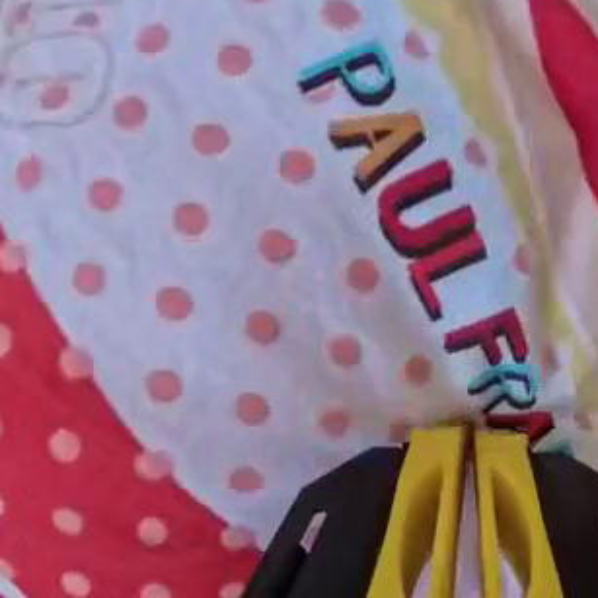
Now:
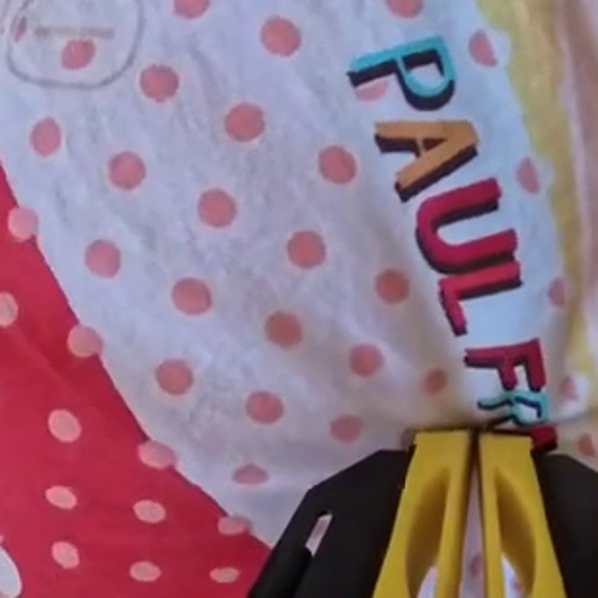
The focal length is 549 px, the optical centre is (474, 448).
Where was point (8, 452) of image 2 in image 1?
[14, 481]
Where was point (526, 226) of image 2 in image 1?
[481, 200]
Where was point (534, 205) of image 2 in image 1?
[485, 179]
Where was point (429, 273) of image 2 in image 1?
[397, 259]
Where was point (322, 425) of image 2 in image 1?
[310, 422]
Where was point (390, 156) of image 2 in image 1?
[345, 152]
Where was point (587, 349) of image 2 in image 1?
[562, 314]
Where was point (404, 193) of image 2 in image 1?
[362, 185]
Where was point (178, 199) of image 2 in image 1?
[155, 215]
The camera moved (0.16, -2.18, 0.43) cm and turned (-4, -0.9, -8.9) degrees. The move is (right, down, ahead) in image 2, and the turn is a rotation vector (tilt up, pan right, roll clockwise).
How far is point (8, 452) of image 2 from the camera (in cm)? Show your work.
Match in image 1: (14, 481)
Lens distortion: too large to triangulate
Estimated depth ≈ 12.8 cm
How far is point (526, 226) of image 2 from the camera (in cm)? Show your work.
Match in image 1: (481, 200)
Lens distortion: too large to triangulate
Estimated depth ≈ 14.8 cm
